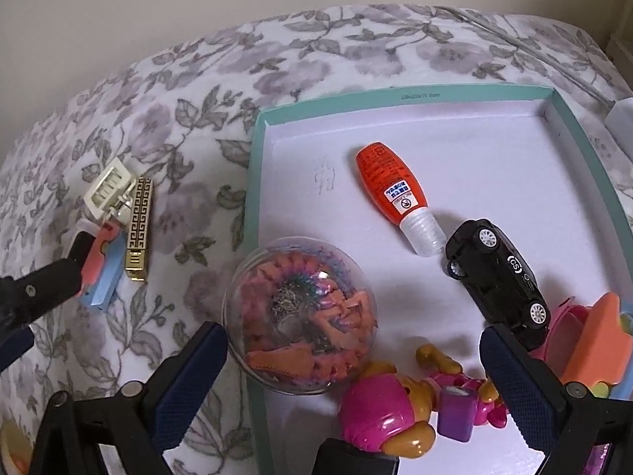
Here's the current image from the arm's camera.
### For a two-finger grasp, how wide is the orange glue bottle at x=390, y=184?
About 0.026 metres

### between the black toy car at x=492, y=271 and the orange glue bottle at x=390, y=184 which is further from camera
The orange glue bottle

